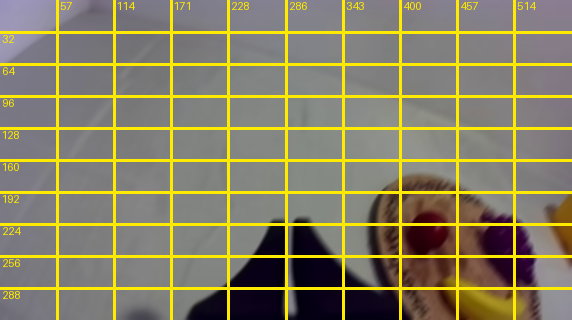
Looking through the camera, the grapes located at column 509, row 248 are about 36.4 cm away.
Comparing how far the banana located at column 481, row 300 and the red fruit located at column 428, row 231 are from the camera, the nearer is the banana.
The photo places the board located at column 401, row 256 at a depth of 35.1 cm.
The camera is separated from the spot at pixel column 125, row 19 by 63.4 cm.
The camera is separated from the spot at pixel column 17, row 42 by 43.0 cm.
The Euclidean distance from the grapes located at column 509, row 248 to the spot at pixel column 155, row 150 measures 48.8 cm.
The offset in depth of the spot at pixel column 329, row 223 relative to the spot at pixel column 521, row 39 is -17.4 cm.
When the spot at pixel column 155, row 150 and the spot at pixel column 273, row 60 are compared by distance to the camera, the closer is the spot at pixel column 155, row 150.
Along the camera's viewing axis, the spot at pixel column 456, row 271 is 36.5 cm out.
